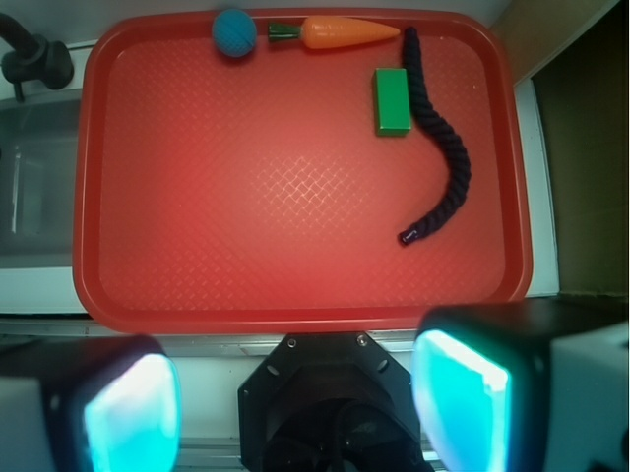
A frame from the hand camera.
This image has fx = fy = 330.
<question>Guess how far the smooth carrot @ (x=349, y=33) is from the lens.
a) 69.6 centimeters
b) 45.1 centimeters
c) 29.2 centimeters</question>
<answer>c)</answer>
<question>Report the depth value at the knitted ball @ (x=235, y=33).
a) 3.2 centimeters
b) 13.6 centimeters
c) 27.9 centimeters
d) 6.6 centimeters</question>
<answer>c)</answer>
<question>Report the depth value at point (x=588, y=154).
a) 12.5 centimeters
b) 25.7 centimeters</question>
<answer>b)</answer>
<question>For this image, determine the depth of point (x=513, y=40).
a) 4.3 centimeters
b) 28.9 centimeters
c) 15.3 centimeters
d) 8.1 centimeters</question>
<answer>b)</answer>
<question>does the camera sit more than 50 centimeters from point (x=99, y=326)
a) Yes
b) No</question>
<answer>b)</answer>
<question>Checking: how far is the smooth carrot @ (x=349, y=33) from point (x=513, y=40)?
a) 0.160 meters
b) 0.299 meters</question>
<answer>a)</answer>
